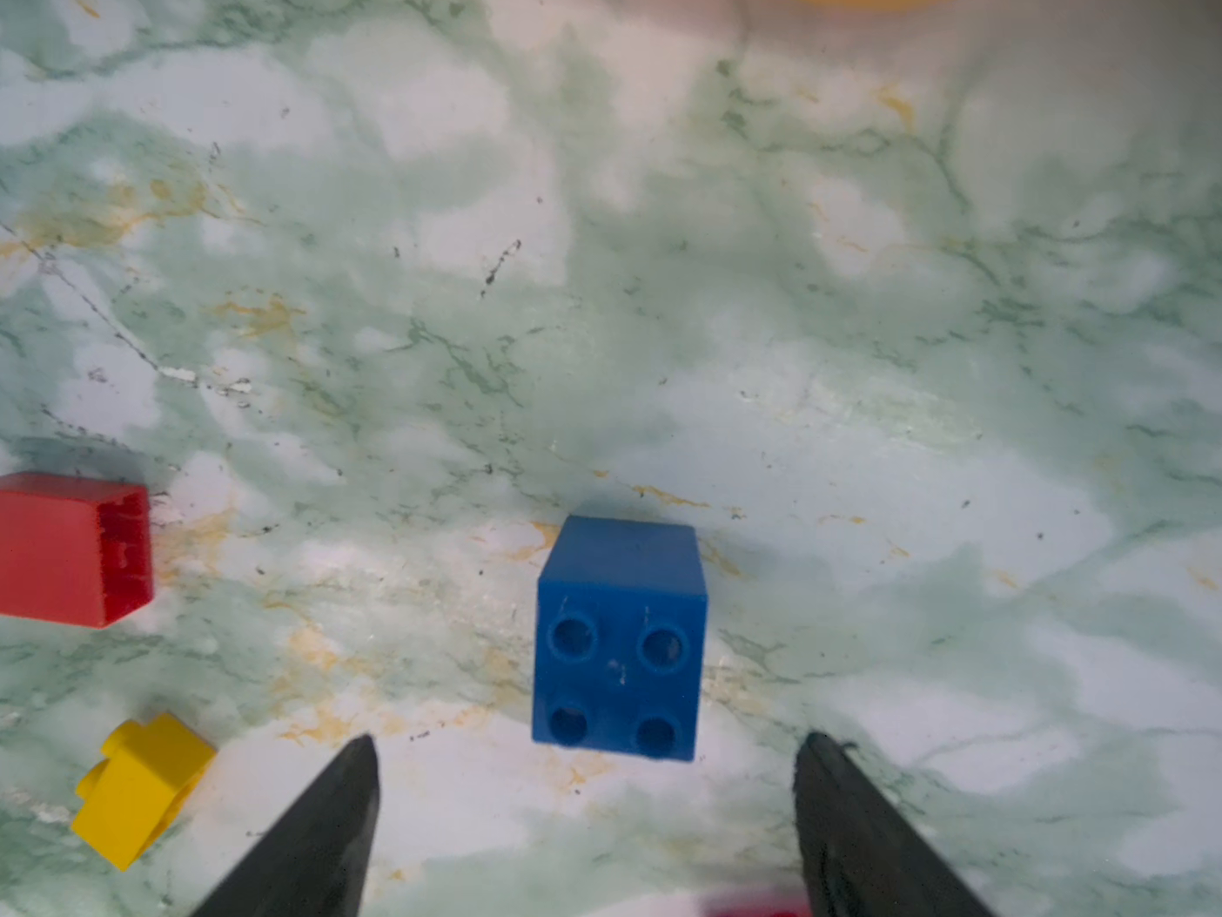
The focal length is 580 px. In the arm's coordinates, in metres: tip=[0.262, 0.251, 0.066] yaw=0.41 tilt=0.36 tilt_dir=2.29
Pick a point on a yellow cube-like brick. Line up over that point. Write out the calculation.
Yellow cube-like brick: pixel (134, 791)
Where the gripper would land: (586, 712)
Gap right in the picture ≈ -0.124 m
Gap up in the picture ≈ -0.044 m
Picture right, in the arm's axes = (cos(yaw), sin(yaw)) = (cos(0.41), sin(0.41)) = (0.917, 0.399)
Picture up, in the arm's axes = (-sin(yaw), cos(yaw)) = (-0.399, 0.917)
Move = gap right × picture right + gap up × picture up = -0.124 × (0.917, 0.399) + (-0.044) × (-0.399, 0.917) = (-0.096, -0.090) m
Goal = tip + move = (0.262, 0.251) + (-0.096, -0.090) = (0.166, 0.161) m
Distance to move = √((-0.096)² + (-0.090)²) = 0.132 m
Lined up before moving (within 0.02 m)? 0.132 ≥ 0.02, so no
